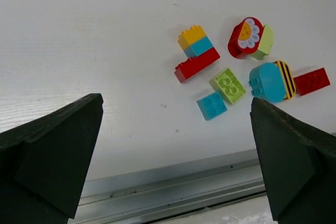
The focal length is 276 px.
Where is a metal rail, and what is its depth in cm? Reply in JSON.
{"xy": [193, 188], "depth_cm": 38.7}
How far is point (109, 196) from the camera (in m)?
0.35
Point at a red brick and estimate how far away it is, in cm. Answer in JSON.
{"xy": [311, 81], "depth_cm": 45.3}
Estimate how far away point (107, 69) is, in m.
0.38
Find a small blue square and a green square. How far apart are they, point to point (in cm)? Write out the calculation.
Small blue square: at (211, 106), depth ≈ 39.6 cm
Green square: at (228, 85), depth ≈ 41.4 cm
Offset across the image ≈ 4.0 cm
Depth offset = 41.4 - 39.6 = 1.8 cm
Total distance = √(offset across the image² + depth offset²) = √(4.0² + 1.8²) = 4.4 cm
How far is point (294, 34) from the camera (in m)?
0.49
